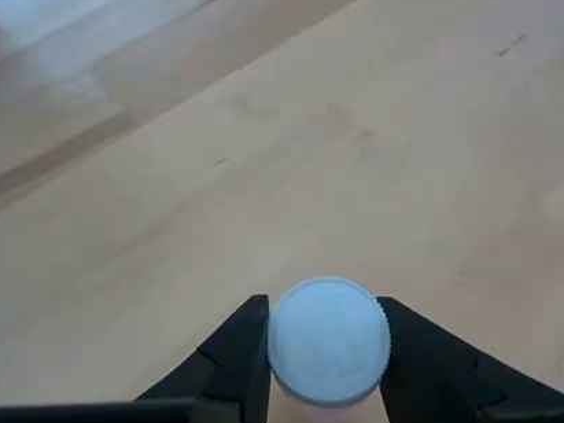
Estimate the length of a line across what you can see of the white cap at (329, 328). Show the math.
Actual size: about 2.8 cm
Opposite edges: (329, 276), (329, 407)
Size in the image = 407 - 276 = 131 px
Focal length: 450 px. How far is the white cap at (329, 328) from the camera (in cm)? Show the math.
Distance from the camera = focal length * actual size / size in the image = 450 * 2.8 / 131 = 9.6 cm
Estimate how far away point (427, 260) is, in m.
0.180
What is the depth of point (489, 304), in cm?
17.2
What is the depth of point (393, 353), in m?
0.089
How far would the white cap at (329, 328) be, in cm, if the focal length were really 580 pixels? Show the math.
Distance from the camera = focal length * actual size / size in the image = 580 * 2.8 / 131 = 12.4 cm
